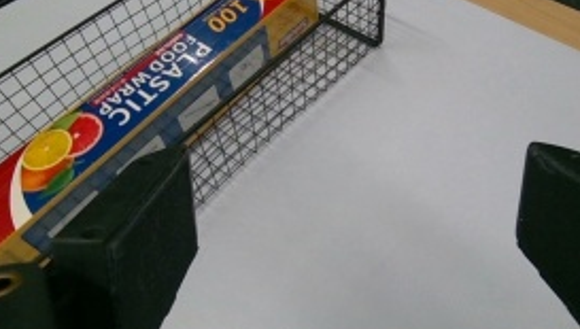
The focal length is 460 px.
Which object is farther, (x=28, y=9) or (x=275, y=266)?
(x=28, y=9)

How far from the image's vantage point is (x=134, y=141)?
0.30 m

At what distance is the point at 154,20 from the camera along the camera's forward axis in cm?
44.8

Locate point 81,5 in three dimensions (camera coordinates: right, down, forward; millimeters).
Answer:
(-210, -162, 471)

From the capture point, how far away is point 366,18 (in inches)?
16.41

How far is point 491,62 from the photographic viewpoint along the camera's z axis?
37.3cm

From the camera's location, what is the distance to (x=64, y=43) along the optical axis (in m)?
0.44

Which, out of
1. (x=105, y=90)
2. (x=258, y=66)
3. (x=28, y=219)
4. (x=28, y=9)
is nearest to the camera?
(x=28, y=219)

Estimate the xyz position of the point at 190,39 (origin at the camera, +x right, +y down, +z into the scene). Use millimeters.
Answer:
(-72, -91, 336)

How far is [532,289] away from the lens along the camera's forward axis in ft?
0.90

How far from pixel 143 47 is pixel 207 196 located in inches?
7.01

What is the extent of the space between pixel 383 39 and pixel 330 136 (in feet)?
0.38

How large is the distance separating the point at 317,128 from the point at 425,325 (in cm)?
16.1

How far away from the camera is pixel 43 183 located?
0.28 m

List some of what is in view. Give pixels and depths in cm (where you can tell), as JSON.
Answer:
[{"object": "box", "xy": [113, 130], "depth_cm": 29.7}, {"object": "basket", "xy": [336, 3]}]

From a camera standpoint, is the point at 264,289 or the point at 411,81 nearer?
the point at 264,289

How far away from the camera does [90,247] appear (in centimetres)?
6.3
